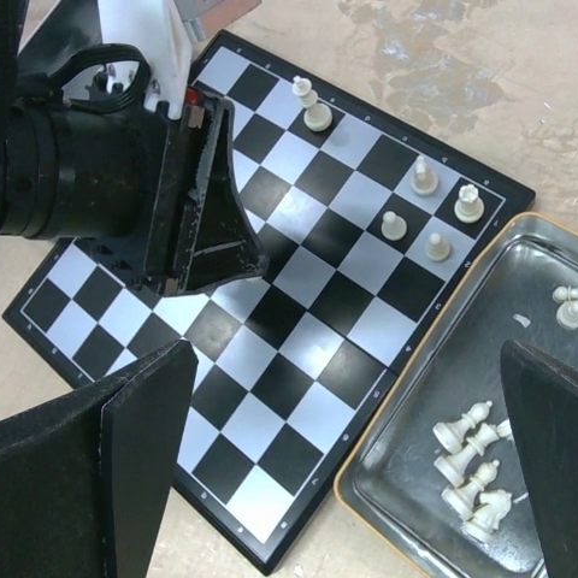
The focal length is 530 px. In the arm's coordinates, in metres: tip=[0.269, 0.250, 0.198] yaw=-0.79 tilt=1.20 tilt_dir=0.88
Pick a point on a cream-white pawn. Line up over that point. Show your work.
Cream-white pawn: pixel (460, 496)
Where the gripper would land: (425, 406)
Gap right in the picture: about 0.019 m
Gap up in the picture: about -0.051 m
Picture right, in the arm's axes = (cos(yaw), sin(yaw)) = (cos(-0.79), sin(-0.79)) = (0.704, -0.710)
Picture up, in the arm's axes = (-sin(yaw), cos(yaw)) = (0.710, 0.704)
Move = gap right * picture right + gap up * picture up = 0.019 * (0.704, -0.710) + (-0.051) * (0.710, 0.704) = (-0.023, -0.049) m
Target = tip + move = (0.269, 0.250) + (-0.023, -0.049) = (0.246, 0.201) m
Distance to move = sqrt((-0.023)^2 + (-0.049)^2) = 0.054 m
Lined up already (within 0.02 m)? 0.054 >= 0.02, so no
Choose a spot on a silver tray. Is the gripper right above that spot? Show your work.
Silver tray: pixel (538, 258)
Where the gripper would land: (425, 406)
Gap right in the picture: about 0.074 m
Gap up in the picture: about 0.087 m
Picture right, in the arm's axes = (cos(yaw), sin(yaw)) = (cos(-0.79), sin(-0.79)) = (0.704, -0.710)
Picture up, in the arm's axes = (-sin(yaw), cos(yaw)) = (0.710, 0.704)
Move = gap right * picture right + gap up * picture up = 0.074 * (0.704, -0.710) + 0.087 * (0.710, 0.704) = (0.114, 0.009) m
Target = tip + move = (0.269, 0.250) + (0.114, 0.009) = (0.383, 0.259) m
Distance to move = sqrt(0.114^2 + 0.009^2) = 0.114 m
Lined up (within 0.02 m)? 0.114 >= 0.02, so no
